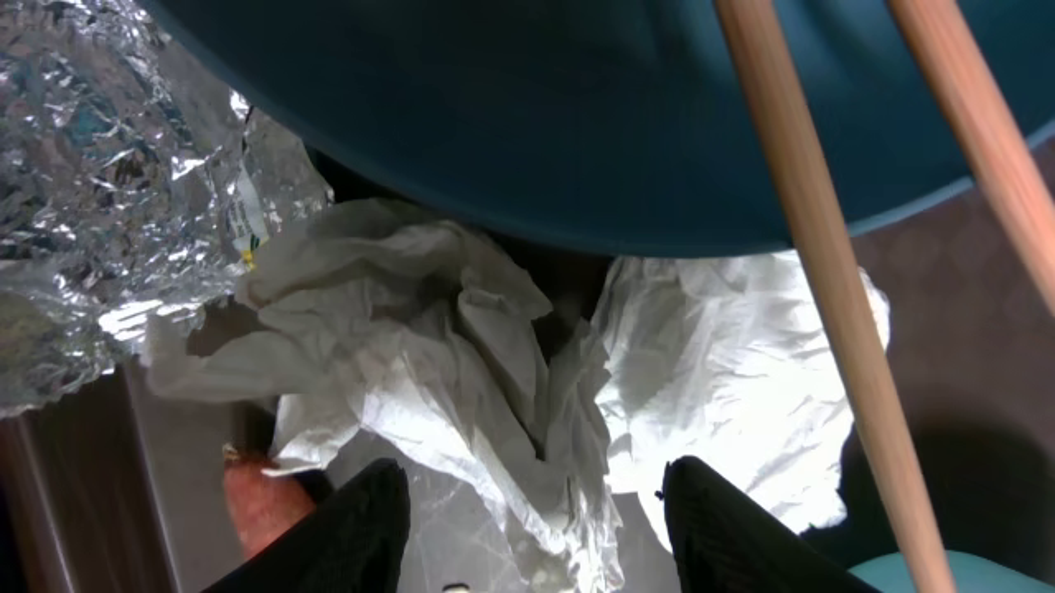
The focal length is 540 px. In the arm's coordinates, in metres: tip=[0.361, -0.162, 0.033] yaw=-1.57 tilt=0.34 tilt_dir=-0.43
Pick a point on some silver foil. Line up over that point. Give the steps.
Silver foil: pixel (140, 150)
Spot straight below the gripper: (525, 486)
Gap right in the picture ≈ -0.074 m
Gap up in the picture ≈ 0.060 m
Picture right, in the arm's axes = (cos(yaw), sin(yaw)) = (cos(-1.57), sin(-1.57)) = (0.001, -1.000)
Picture up, in the arm's axes = (-sin(yaw), cos(yaw)) = (1.000, 0.001)
Move = gap right × picture right + gap up × picture up = -0.074 × (0.001, -1.000) + 0.060 × (1.000, 0.001) = (0.060, 0.074) m
Goal = tip + move = (0.361, -0.162) + (0.060, 0.074) = (0.421, -0.088) m
Distance to move = √(0.060² + 0.074²) = 0.095 m
Lined up before moving (within 0.02 m)? 0.095 ≥ 0.02, so no
